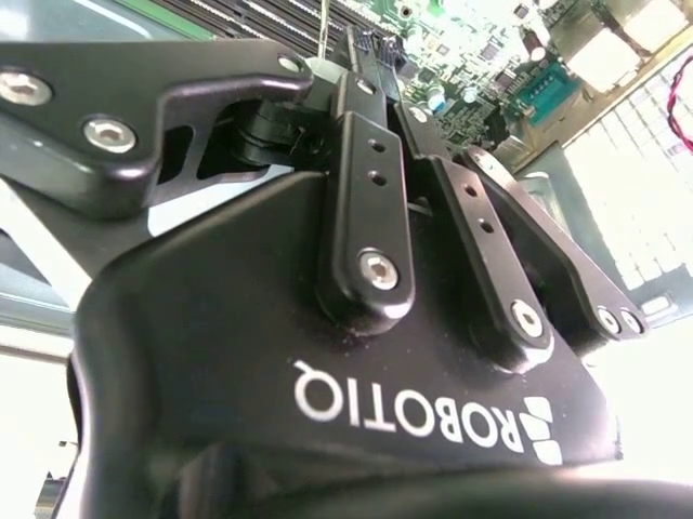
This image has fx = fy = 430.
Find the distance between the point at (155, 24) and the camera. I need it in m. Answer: about 0.180 m
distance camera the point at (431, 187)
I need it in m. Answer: about 0.123 m
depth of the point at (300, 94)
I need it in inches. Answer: about 5.1 in
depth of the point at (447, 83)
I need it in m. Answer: about 0.205 m
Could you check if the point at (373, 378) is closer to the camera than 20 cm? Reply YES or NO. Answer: YES
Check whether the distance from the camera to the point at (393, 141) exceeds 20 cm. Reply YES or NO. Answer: NO
